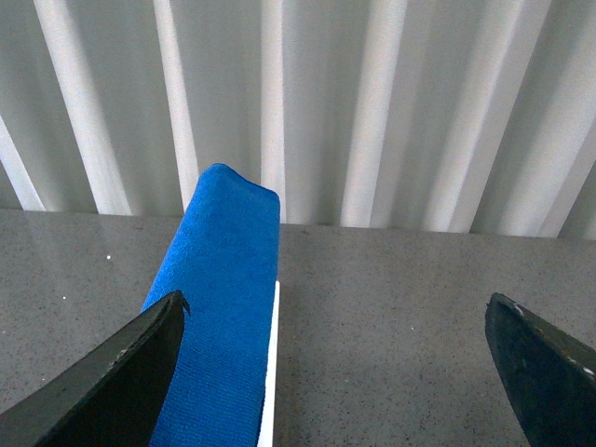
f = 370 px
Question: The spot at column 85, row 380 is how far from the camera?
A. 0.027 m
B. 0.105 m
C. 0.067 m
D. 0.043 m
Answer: C

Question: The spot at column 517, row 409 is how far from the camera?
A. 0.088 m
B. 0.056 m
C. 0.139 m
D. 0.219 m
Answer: A

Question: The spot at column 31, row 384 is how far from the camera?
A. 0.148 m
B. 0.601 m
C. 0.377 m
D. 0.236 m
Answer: C

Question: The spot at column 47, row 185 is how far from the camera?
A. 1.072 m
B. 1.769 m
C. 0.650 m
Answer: C

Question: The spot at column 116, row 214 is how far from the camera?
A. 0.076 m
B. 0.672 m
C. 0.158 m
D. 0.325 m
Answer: B

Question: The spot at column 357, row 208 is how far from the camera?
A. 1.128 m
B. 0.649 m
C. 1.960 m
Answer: B

